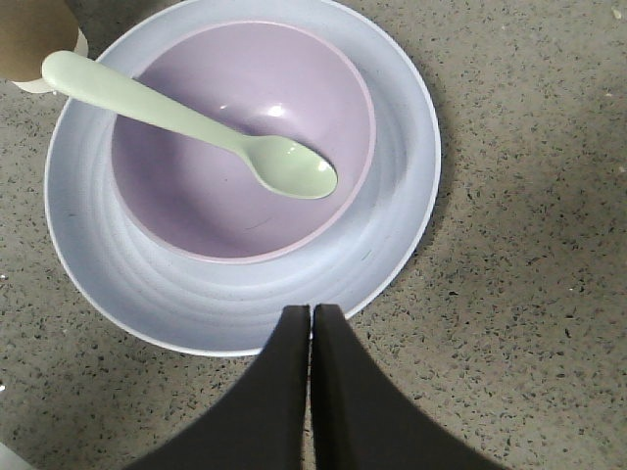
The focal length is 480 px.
depth difference (the point at (564, 114) farther than the point at (172, 450)): 0.224 m
depth gap the point at (192, 58) vs the point at (298, 431): 0.203 m
the point at (139, 57) depth value: 0.307 m
